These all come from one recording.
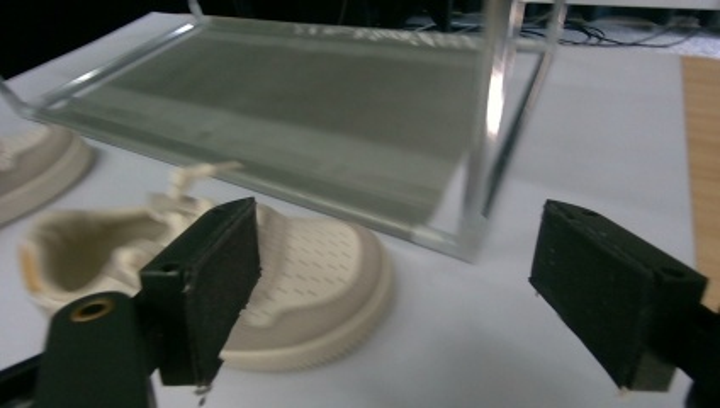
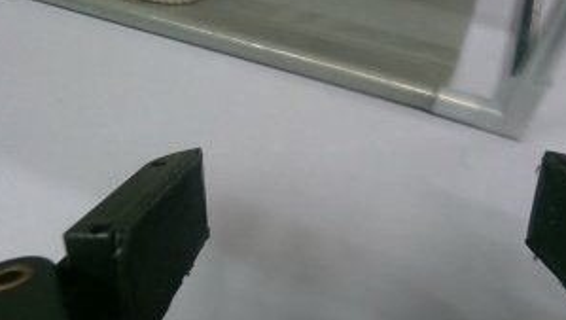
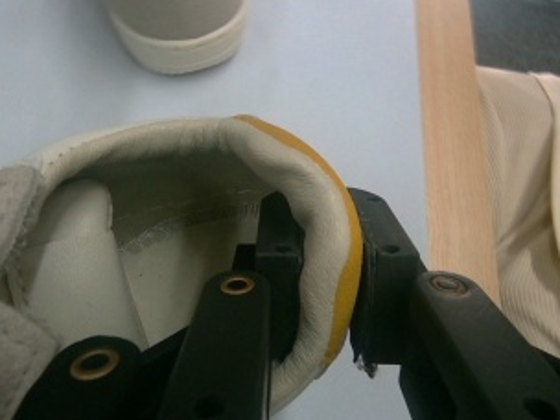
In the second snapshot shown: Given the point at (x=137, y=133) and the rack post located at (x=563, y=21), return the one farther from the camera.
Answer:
The point at (x=137, y=133)
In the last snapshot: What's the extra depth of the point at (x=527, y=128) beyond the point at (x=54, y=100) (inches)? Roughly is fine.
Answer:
Around 3 inches
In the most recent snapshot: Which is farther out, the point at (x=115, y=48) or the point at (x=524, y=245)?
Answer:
The point at (x=524, y=245)
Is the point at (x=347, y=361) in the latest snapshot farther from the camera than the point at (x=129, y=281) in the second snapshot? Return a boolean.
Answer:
True
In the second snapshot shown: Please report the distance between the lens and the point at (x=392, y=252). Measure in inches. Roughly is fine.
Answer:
Around 5 inches
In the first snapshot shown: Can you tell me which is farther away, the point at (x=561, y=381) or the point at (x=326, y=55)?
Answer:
The point at (x=326, y=55)
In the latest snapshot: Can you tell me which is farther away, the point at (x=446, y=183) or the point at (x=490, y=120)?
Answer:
The point at (x=490, y=120)
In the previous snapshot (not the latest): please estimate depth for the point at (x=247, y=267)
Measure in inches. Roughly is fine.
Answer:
Around 5 inches
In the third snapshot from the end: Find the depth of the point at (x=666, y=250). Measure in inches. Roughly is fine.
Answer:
Around 7 inches
